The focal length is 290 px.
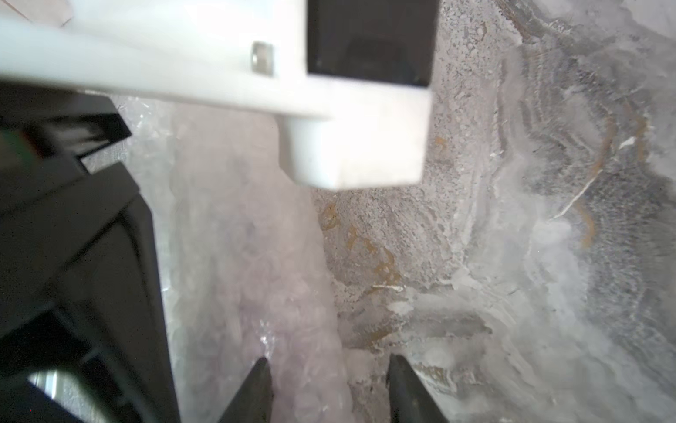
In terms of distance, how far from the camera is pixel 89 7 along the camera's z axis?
4.9 centimetres

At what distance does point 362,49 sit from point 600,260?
134 millimetres

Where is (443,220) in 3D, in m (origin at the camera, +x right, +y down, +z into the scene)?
(0.053, 0.004, 0.149)

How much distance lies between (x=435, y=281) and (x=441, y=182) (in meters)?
0.049

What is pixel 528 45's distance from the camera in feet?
0.547

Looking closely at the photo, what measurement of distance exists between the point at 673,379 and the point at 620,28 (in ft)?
0.506

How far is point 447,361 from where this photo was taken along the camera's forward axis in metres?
0.129

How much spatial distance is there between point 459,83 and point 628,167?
8.8 centimetres

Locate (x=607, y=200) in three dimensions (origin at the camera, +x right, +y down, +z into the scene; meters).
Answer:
(0.118, -0.005, 0.130)

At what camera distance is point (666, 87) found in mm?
137

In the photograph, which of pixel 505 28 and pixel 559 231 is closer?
pixel 559 231

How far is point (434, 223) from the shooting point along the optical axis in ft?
0.493

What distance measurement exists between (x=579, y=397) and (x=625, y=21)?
0.173 metres

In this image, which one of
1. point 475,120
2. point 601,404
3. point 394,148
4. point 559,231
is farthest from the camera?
point 475,120

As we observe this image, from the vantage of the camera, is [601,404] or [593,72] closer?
[601,404]

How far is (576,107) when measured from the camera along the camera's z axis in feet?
0.482

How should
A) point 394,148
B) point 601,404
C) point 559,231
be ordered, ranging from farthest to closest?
point 559,231, point 601,404, point 394,148

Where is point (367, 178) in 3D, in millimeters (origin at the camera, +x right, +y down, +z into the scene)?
(6, -7, 62)

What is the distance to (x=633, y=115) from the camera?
5.42 inches

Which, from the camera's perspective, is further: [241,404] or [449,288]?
[449,288]

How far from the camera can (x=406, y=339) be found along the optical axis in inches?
5.38

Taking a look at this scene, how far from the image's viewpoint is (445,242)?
14.5cm

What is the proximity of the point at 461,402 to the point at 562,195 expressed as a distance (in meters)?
0.097
